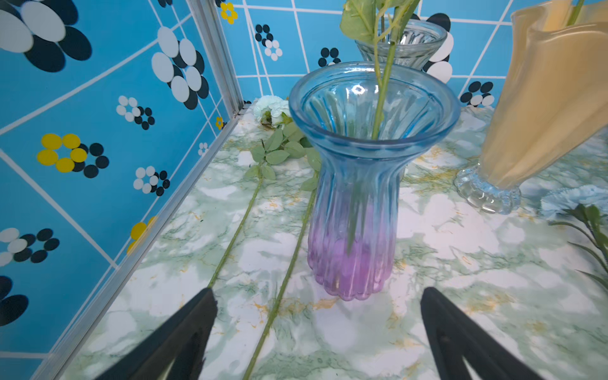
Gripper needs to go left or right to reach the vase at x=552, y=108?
right
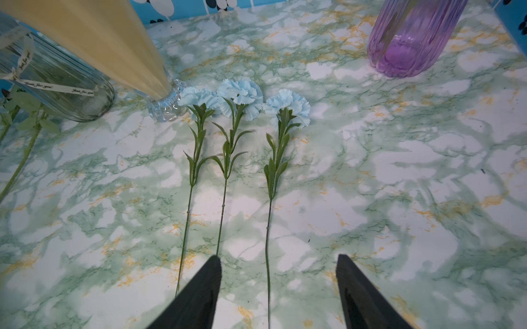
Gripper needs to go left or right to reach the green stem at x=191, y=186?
left
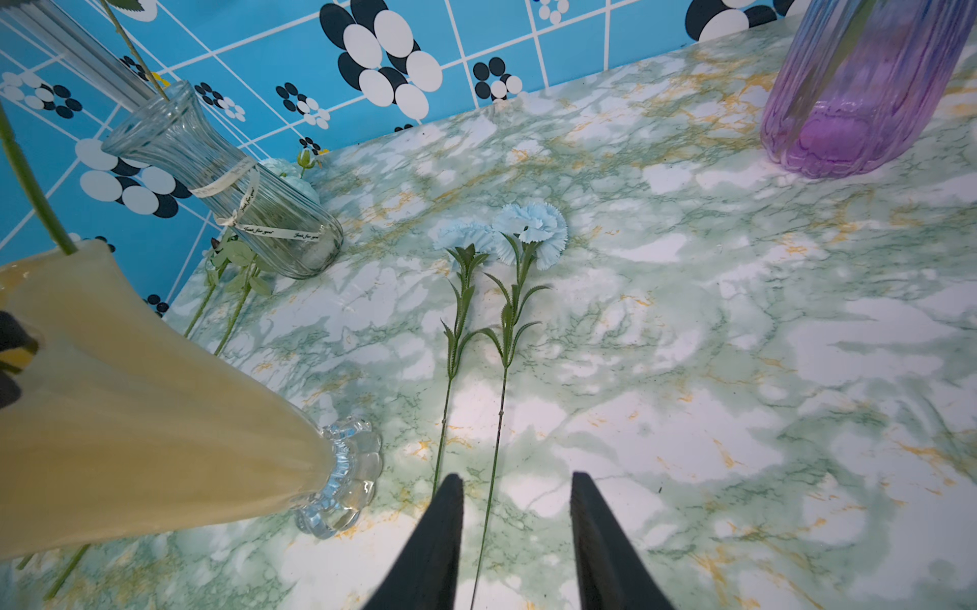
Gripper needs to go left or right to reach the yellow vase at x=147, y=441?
left
